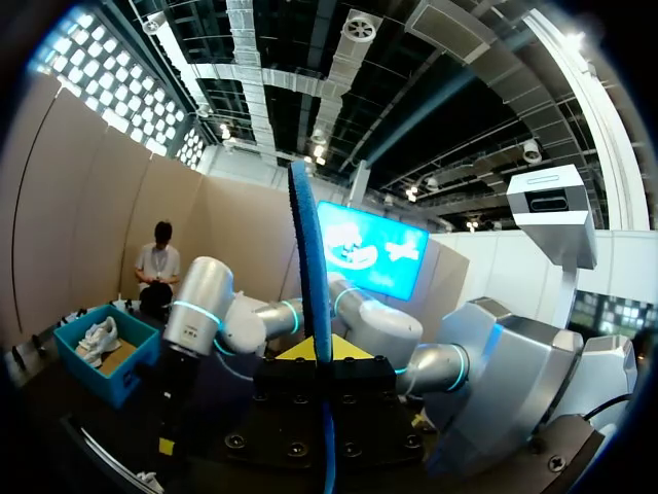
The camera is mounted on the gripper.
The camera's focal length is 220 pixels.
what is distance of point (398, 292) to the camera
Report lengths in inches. 73.0 inches
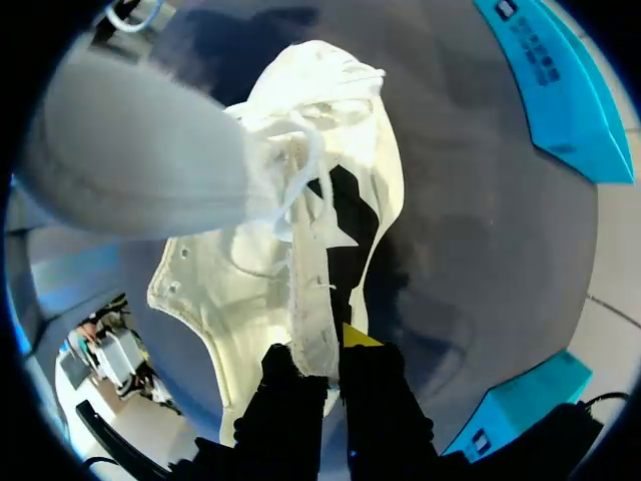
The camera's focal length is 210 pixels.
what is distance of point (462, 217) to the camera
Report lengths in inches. 7.5 inches
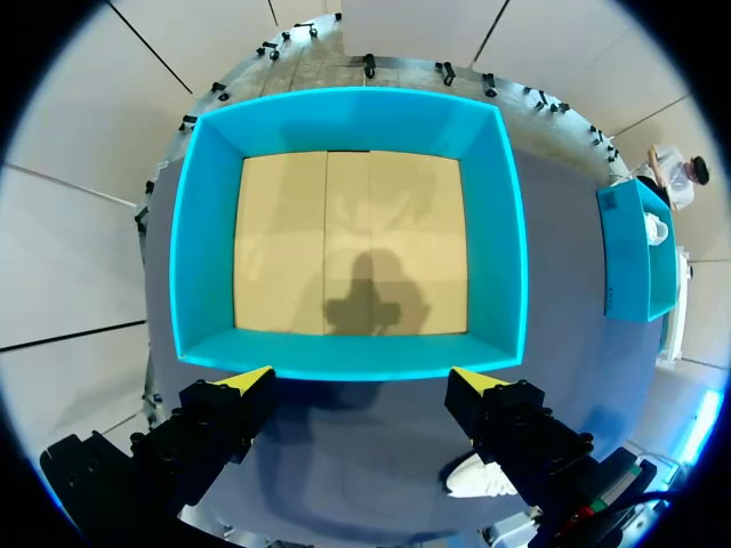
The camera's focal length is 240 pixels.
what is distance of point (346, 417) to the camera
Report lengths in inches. 13.5 inches
